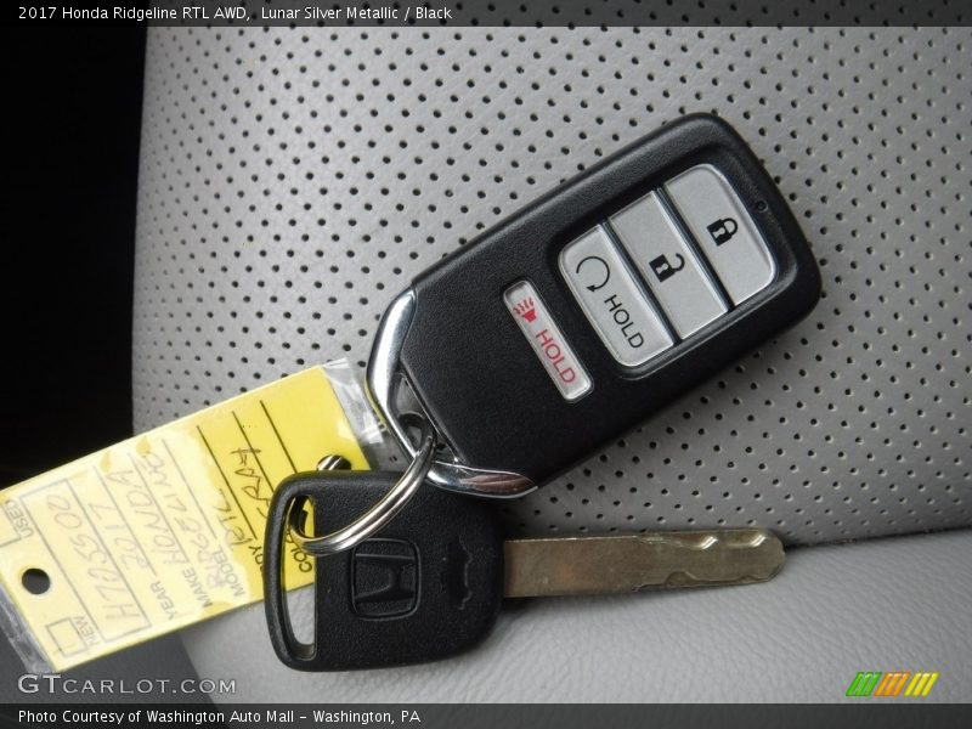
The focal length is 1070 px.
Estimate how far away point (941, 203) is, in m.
0.179
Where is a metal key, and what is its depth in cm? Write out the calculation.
Location: (464, 570)
Edges: (267, 581), (781, 555)
Size in the image = sqrt((781 - 267)^2 + (581 - 555)^2) = 515 px
Real size ≈ 8.2 cm
Depth = focal length * real size / size in the image = 1070 * 8.2 / 515 = 17.0 cm
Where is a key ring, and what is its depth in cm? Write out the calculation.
Location: (371, 514)
Edges: (303, 549), (434, 459)
Size in the image = sqrt((434 - 303)^2 + (549 - 459)^2) = 159 px
Real size ≈ 2.4 cm
Depth = focal length * real size / size in the image = 1070 * 2.4 / 159 = 16.2 cm
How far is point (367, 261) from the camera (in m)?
0.172
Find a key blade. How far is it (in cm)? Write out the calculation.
Location: (640, 563)
Edges: (507, 570), (781, 553)
Size in the image = sqrt((781 - 507)^2 + (570 - 553)^2) = 275 px
Real size ≈ 4.5 cm
Depth = focal length * real size / size in the image = 1070 * 4.5 / 275 = 17.5 cm
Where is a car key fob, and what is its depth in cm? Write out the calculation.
Location: (591, 309)
Edges: (394, 433), (776, 192)
Size in the image = sqrt((776 - 394)^2 + (433 - 192)^2) = 452 px
Real size ≈ 7.1 cm
Depth = focal length * real size / size in the image = 1070 * 7.1 / 452 = 16.8 cm
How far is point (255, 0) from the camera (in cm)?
17.4
